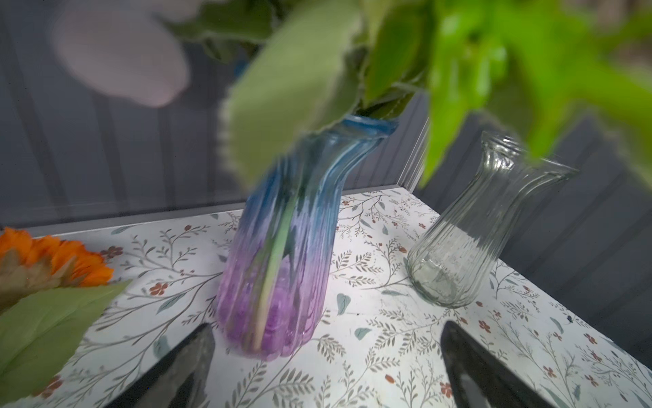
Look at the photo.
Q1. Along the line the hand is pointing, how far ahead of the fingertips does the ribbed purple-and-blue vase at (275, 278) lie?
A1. 6.9 centimetres.

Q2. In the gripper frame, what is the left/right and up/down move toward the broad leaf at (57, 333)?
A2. In gripper coordinates, pointing the fingers straight at the broad leaf at (57, 333) calls for a shift of 20.3 centimetres to the left and 7.2 centimetres down.

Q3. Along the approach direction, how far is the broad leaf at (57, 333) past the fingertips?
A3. About 5.5 centimetres along the axis.

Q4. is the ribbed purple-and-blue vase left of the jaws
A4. yes

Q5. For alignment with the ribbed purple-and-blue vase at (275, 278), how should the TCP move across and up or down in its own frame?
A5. You'd move 3.7 centimetres to the left and 3.6 centimetres down.

